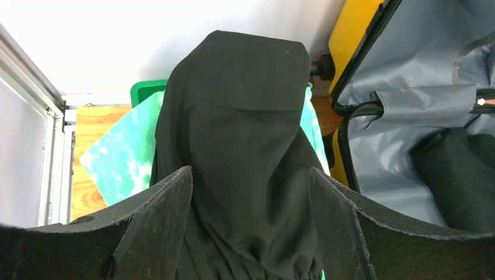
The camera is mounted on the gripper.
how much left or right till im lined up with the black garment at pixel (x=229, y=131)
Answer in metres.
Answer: left 0.02
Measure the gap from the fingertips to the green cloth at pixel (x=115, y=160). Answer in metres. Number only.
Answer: 0.16
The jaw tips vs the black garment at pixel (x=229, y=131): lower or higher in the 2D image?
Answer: lower
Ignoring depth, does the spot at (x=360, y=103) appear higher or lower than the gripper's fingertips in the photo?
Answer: higher
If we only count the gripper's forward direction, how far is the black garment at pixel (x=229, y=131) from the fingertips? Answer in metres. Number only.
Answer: 0.07
